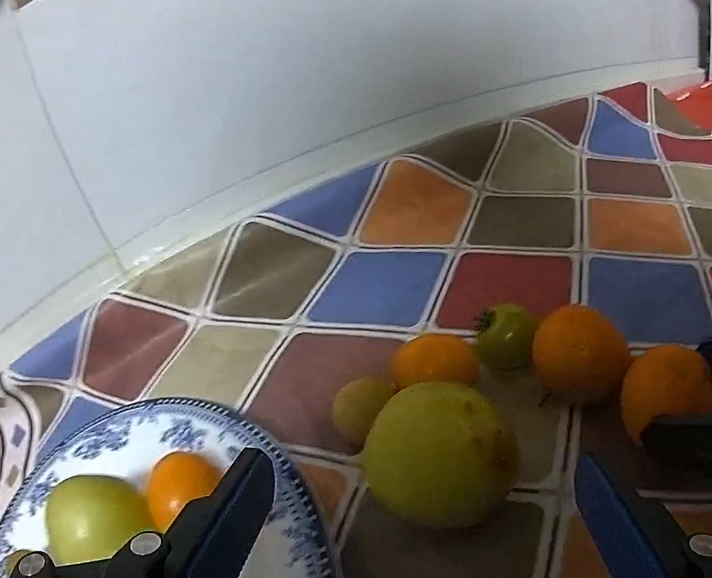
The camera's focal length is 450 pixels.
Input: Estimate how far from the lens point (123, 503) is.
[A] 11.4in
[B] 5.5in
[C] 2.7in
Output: [B] 5.5in
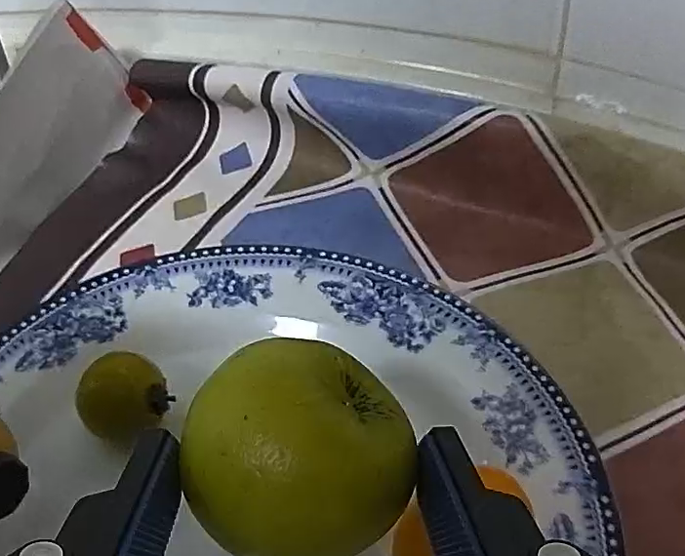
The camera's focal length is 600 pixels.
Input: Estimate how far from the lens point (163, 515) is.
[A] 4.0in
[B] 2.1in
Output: [A] 4.0in
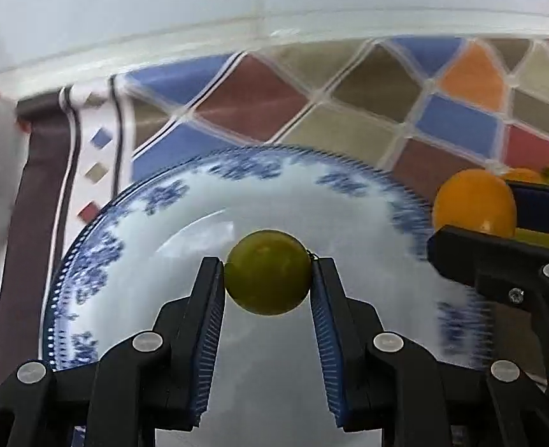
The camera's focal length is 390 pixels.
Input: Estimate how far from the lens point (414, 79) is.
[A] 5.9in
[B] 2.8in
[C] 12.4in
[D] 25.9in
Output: [C] 12.4in
